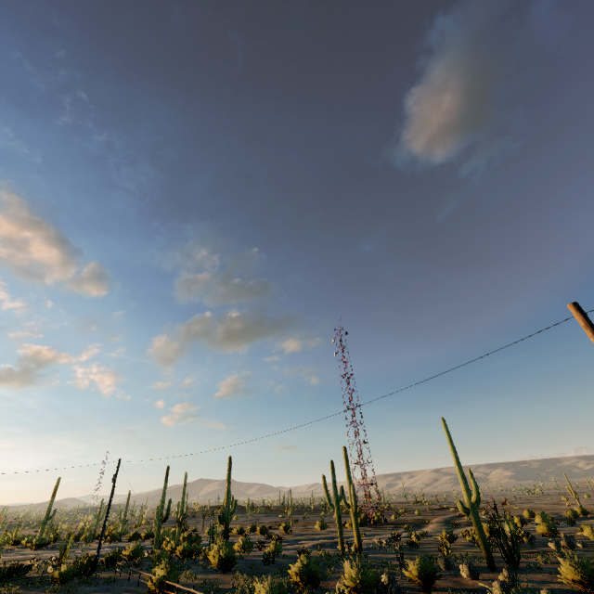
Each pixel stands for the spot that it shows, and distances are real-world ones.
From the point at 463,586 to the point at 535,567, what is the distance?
805 cm

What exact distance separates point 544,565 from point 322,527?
51.0 meters

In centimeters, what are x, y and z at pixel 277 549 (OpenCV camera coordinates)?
(-191, 2543, 2986)

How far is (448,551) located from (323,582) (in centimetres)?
1500

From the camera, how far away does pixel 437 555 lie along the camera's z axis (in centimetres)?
2847

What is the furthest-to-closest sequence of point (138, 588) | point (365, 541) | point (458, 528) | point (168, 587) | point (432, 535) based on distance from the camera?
point (458, 528), point (432, 535), point (365, 541), point (138, 588), point (168, 587)

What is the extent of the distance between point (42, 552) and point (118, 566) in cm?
3027

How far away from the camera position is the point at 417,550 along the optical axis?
102 ft

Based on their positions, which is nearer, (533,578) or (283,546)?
(533,578)

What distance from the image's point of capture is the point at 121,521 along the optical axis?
215 ft

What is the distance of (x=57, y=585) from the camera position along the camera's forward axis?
2148cm

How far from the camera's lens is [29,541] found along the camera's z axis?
193ft

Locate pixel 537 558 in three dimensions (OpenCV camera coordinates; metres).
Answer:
(19.23, 20.87, 23.72)

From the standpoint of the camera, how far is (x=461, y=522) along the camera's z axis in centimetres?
7044

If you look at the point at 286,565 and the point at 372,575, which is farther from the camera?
the point at 286,565

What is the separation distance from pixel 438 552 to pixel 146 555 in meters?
33.3

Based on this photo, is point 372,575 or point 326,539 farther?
point 326,539

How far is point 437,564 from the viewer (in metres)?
24.3

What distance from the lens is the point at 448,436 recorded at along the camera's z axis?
2667cm

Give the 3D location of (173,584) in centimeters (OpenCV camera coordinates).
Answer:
(-742, 1721, 1780)

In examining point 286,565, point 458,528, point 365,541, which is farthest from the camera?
point 458,528

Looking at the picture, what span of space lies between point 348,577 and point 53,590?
21.2m

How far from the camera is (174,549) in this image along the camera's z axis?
35688mm
